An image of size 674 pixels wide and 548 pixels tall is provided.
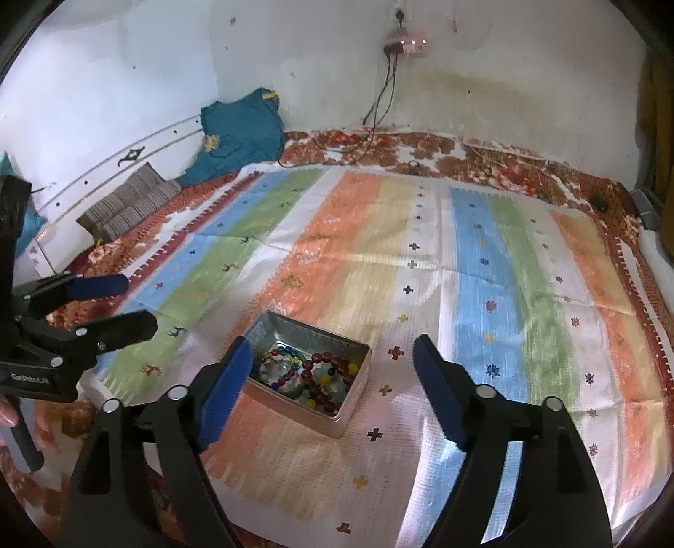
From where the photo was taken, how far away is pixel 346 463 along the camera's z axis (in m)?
0.21

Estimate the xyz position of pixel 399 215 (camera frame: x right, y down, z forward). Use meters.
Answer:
(0.142, -0.135, 0.559)

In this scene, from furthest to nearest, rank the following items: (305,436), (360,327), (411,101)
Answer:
(411,101) > (360,327) > (305,436)

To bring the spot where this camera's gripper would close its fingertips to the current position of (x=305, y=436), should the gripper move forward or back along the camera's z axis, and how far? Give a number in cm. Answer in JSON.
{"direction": "forward", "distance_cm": 11.5}

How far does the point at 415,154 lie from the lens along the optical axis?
0.82m

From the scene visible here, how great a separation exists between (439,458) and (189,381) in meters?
0.32

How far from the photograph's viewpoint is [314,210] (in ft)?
1.96

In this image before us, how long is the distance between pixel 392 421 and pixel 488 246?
399 millimetres

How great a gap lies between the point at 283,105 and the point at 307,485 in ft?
4.36

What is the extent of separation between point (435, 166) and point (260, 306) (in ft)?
2.35

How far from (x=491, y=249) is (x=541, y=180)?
0.52m

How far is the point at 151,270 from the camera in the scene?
0.48 metres

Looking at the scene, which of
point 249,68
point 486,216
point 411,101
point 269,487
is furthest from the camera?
point 249,68

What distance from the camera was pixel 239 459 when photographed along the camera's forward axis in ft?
0.71

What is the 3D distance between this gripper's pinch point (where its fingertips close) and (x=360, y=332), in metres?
0.23

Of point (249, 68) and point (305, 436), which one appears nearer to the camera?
point (305, 436)

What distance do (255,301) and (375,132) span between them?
2.910ft

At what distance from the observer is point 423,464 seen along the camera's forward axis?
7.92 inches

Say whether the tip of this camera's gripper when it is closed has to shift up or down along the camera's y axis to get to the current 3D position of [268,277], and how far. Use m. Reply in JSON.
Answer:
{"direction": "up", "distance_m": 0.035}

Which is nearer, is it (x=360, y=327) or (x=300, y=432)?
(x=300, y=432)

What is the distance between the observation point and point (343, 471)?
20.7cm

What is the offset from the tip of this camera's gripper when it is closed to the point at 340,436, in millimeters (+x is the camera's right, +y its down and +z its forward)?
(3, 136, 111)

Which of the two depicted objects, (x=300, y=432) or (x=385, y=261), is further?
(x=385, y=261)

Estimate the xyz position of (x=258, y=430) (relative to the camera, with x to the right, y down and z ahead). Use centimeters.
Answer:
(-8.8, 17.5, 24.7)

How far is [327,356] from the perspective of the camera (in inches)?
12.05

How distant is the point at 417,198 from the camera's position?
0.62 metres

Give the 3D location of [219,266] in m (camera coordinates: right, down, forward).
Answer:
(-0.230, -0.018, 0.474)
